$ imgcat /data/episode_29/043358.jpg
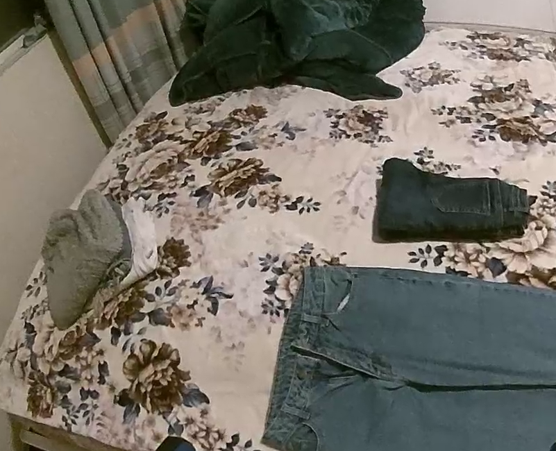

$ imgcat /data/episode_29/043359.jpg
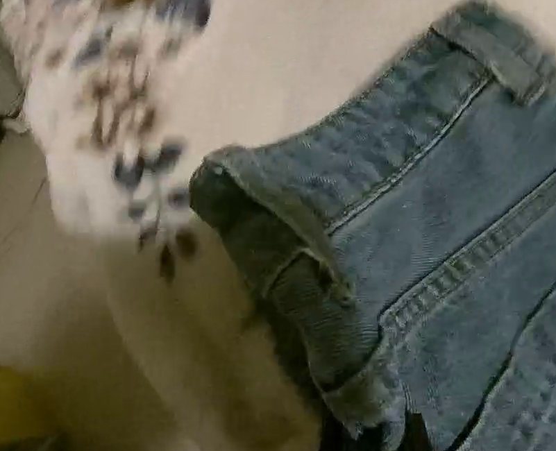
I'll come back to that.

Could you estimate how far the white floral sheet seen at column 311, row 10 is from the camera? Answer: ~0.21 m
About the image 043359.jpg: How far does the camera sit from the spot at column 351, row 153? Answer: ~0.16 m
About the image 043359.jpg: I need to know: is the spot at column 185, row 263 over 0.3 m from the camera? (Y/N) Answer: N
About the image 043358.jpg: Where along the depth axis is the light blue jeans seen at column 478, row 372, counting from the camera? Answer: ~0.62 m
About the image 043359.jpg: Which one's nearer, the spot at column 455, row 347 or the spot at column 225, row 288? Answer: the spot at column 455, row 347
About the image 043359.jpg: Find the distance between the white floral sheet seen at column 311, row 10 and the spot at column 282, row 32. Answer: ~0.02 m
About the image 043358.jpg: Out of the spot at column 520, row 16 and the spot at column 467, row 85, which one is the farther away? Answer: the spot at column 520, row 16
